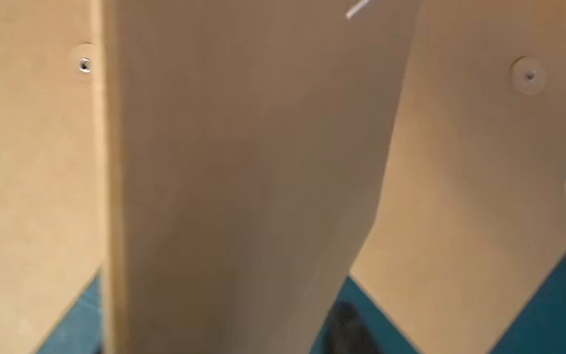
what's the real distance the spot at <63, 110> to the spot at <4, 47>
Answer in cm.
Answer: 5.5 cm
Would you say the spot at <66, 297> sits under 40 cm away from the camera? Write 1 for yes and 0 for no.
Answer: 1
Which of these is closer to the viewer: the spot at <480, 127> or the spot at <63, 110>?
Answer: The spot at <63, 110>
More than 90 cm between the camera and the spot at <518, 195>? Write 1 for yes and 0 for no.
Answer: 0
From where this photo was taken, how far away is the spot at <457, 164>? Answer in cm.
Answer: 34.8 cm
